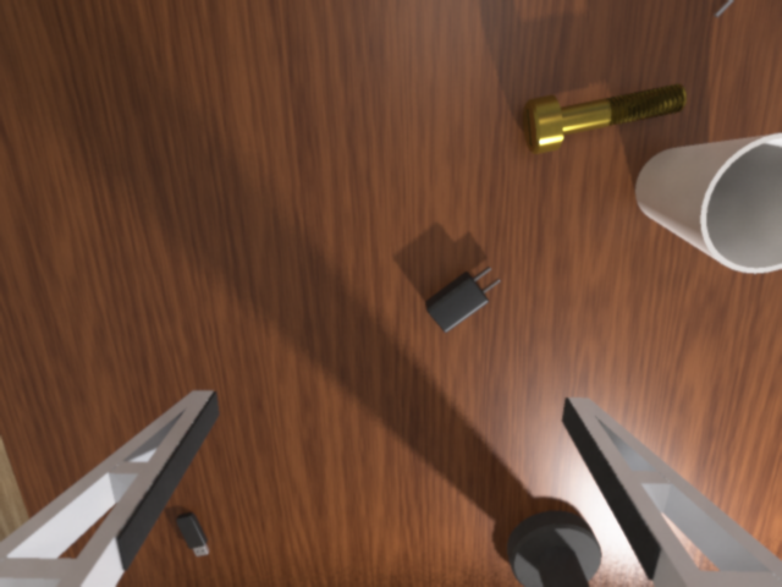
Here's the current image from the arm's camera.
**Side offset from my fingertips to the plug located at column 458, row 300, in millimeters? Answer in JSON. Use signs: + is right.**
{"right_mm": 51}

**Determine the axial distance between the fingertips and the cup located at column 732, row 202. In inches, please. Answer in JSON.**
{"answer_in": 10.2}

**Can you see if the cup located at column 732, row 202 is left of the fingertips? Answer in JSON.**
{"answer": false}

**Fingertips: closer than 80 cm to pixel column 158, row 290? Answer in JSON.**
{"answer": true}

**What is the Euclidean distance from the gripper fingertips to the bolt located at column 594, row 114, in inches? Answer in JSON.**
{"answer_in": 12.0}

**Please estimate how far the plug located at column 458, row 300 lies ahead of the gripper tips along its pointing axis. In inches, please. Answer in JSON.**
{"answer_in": 10.5}

